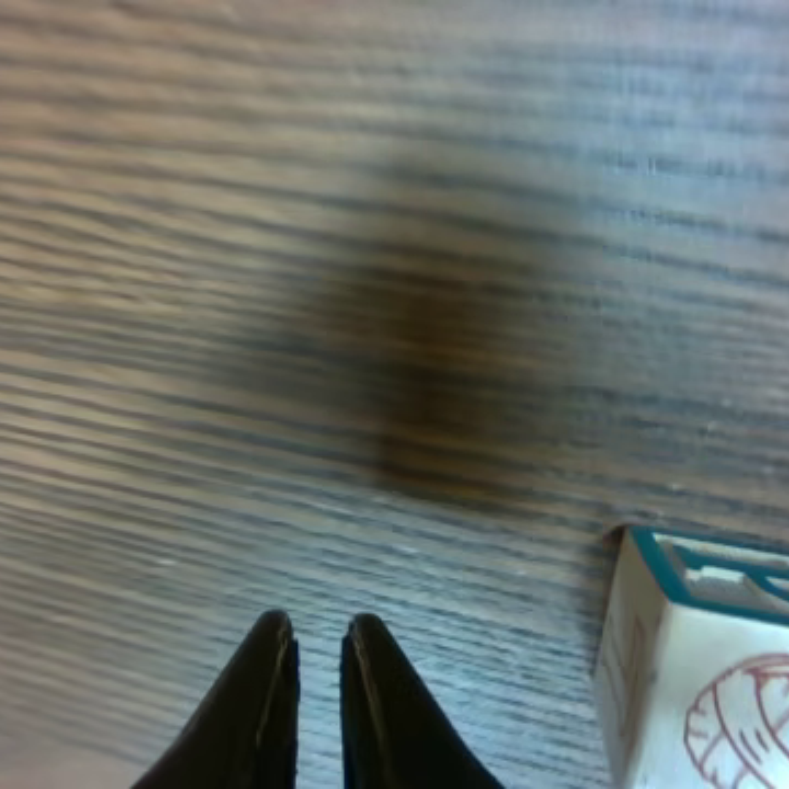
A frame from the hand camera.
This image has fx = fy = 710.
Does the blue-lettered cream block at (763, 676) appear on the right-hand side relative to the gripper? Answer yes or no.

yes

